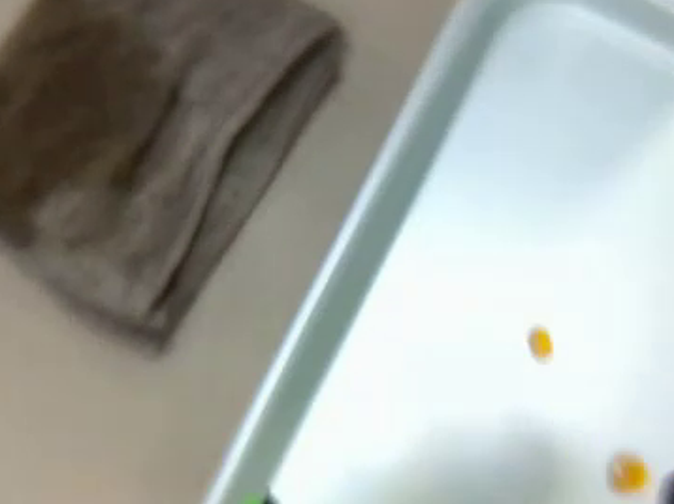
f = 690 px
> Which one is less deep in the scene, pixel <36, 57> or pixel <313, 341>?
pixel <313, 341>
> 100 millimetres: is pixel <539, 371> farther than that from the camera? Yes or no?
yes
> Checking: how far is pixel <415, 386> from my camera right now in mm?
267 millimetres
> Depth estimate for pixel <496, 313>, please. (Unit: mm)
268 millimetres
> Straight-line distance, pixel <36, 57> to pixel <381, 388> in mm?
224 millimetres
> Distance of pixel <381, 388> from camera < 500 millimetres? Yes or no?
yes
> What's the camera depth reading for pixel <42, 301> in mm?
295 millimetres
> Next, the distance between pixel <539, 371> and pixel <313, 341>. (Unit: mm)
90 millimetres
